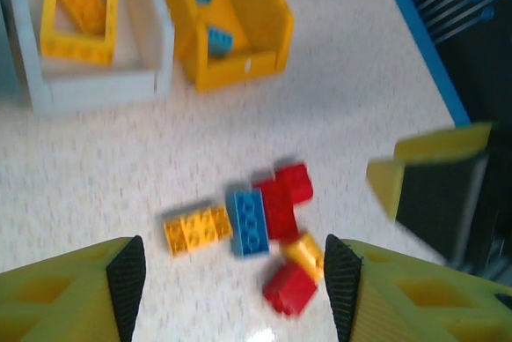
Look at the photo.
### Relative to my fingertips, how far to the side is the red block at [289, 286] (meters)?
0.053 m to the right

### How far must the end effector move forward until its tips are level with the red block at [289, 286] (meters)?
Approx. 0.157 m

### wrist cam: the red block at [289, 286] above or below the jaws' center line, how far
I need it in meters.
0.211 m down

